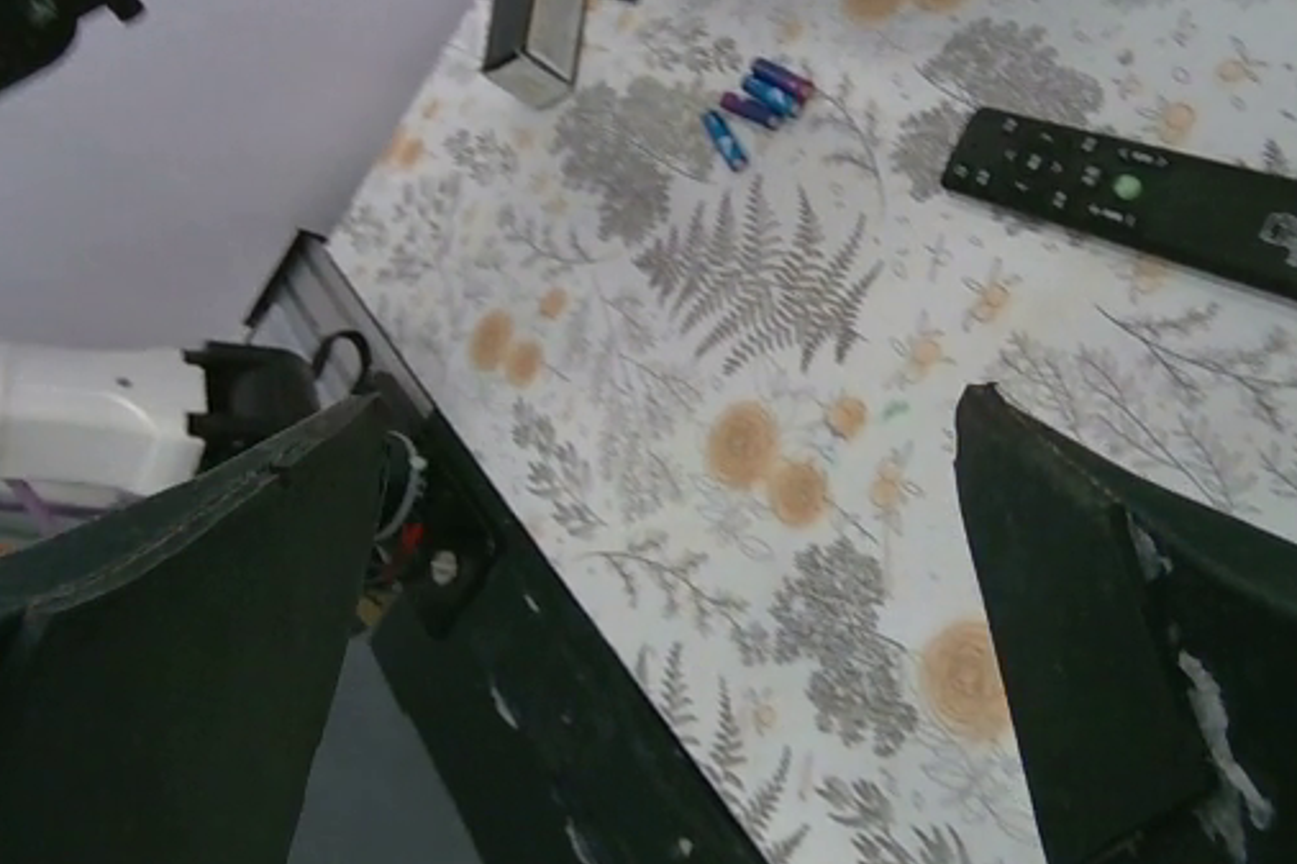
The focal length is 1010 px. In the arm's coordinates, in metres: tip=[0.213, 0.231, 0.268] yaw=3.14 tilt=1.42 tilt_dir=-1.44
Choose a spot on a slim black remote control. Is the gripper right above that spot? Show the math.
Slim black remote control: at (1270, 232)
Spot straight below the gripper: (1196, 641)
Offset right in the picture ≈ 0.057 m
Offset up in the picture ≈ 0.122 m
Picture right, in the arm's axes = (cos(yaw), sin(yaw)) = (cos(3.14), sin(3.14)) = (-1.000, 0.002)
Picture up, in the arm's axes = (-sin(yaw), cos(yaw)) = (-0.002, -1.000)
Move = offset right × picture right + offset up × picture up = 0.057 × (-1.000, 0.002) + 0.122 × (-0.002, -1.000) = (-0.057, -0.122) m
Goal = tip + move = (0.213, 0.231) + (-0.057, -0.122) = (0.156, 0.109) m
Length of the move = √((-0.057)² + (-0.122)²) = 0.135 m
Lined up (within 0.02 m)? 0.135 ≥ 0.02, so no
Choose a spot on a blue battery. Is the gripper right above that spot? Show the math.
Blue battery: at (716, 124)
Spot straight below the gripper: (1196, 641)
Offset right in the picture ≈ -0.176 m
Offset up in the picture ≈ 0.283 m
Picture right, in the arm's axes = (cos(yaw), sin(yaw)) = (cos(3.14), sin(3.14)) = (-1.000, 0.002)
Picture up, in the arm's axes = (-sin(yaw), cos(yaw)) = (-0.002, -1.000)
Move = offset right × picture right + offset up × picture up = -0.176 × (-1.000, 0.002) + 0.283 × (-0.002, -1.000) = (0.175, -0.283) m
Goal = tip + move = (0.213, 0.231) + (0.175, -0.283) = (0.388, -0.052) m
Length of the move = √(0.175² + (-0.283)²) = 0.333 m
Lined up (within 0.02 m)? 0.333 ≥ 0.02, so no
